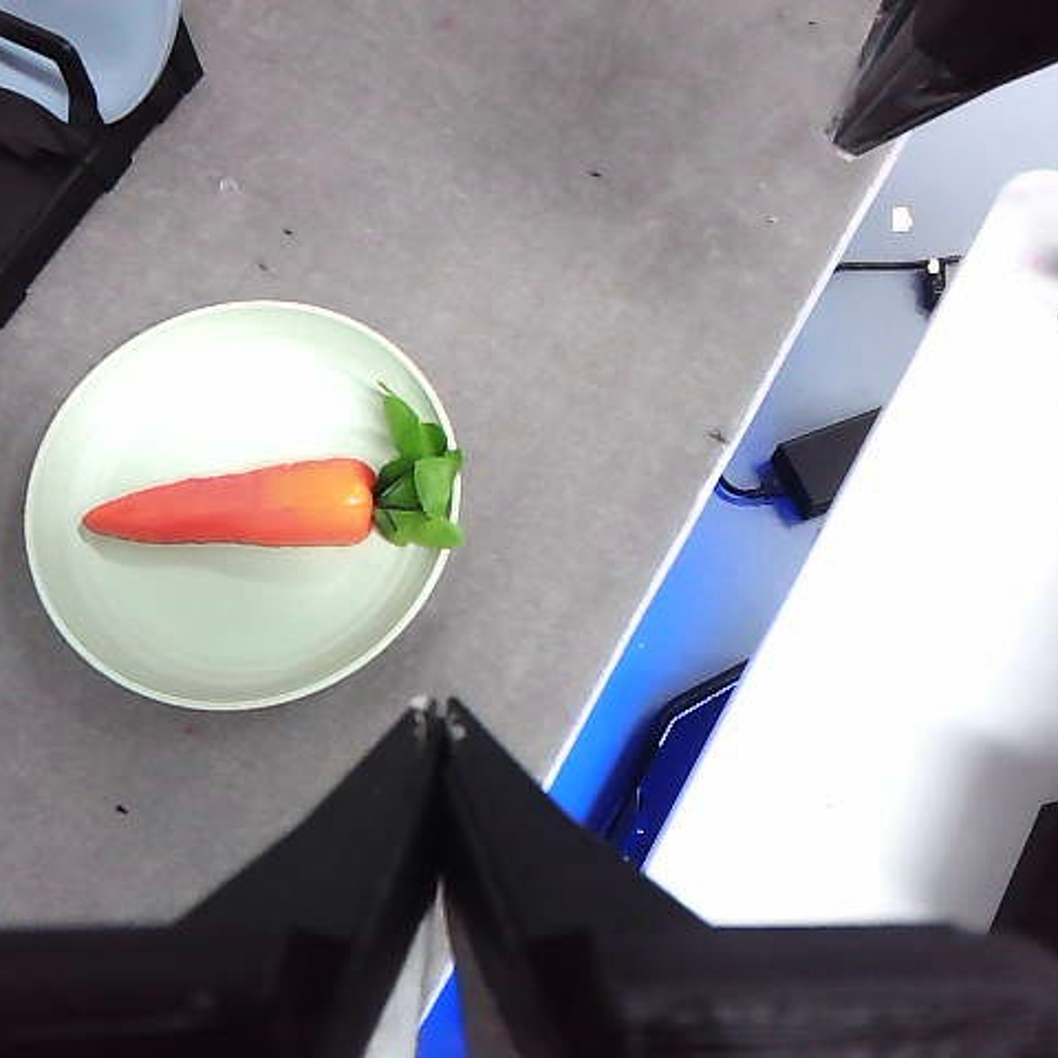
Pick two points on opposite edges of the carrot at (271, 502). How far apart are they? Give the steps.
Actual size ≈ 12.8 cm
Endpoints: (104, 502), (373, 502)
Size in the image = 373 − 104 = 269 px
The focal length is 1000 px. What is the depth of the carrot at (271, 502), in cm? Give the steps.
Distance = focal length × actual size / size in the image = 1000 × 12.8 / 269 = 47.6 cm
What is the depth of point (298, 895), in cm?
8.2
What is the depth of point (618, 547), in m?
0.459
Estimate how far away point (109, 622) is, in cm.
44.9
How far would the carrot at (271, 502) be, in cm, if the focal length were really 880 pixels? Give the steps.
Distance = focal length × actual size / size in the image = 880 × 12.8 / 269 = 41.9 cm
